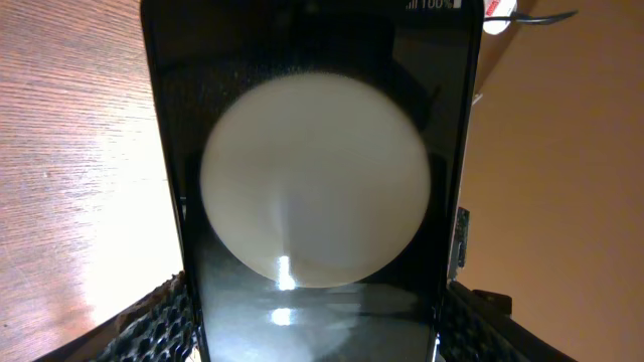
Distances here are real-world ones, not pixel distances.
Query: Please determine how far apart the point at x=403, y=116 and the point at x=467, y=67 are.
Result: As the crow flies, the point at x=403, y=116 to the point at x=467, y=67 is 1.9 cm.
Query: Please determine how far apart the point at x=167, y=122 and the point at x=39, y=202 are.
Result: As the crow flies, the point at x=167, y=122 to the point at x=39, y=202 is 16.7 cm.
Query: Please determine how far apart the point at x=310, y=242 and the point at x=212, y=195 are.
Result: As the crow flies, the point at x=310, y=242 to the point at x=212, y=195 is 3.0 cm.
Query: what is distance of the point at x=212, y=195 to the camera
Result: In camera coordinates, the point at x=212, y=195 has a depth of 8.8 cm.
Query: Is the point at x=39, y=202 more remote from the camera than the point at x=403, y=116? True or false?
Result: True
Query: Give me the depth of the point at x=167, y=122.
Result: The range from the camera to the point at x=167, y=122 is 8.3 cm.
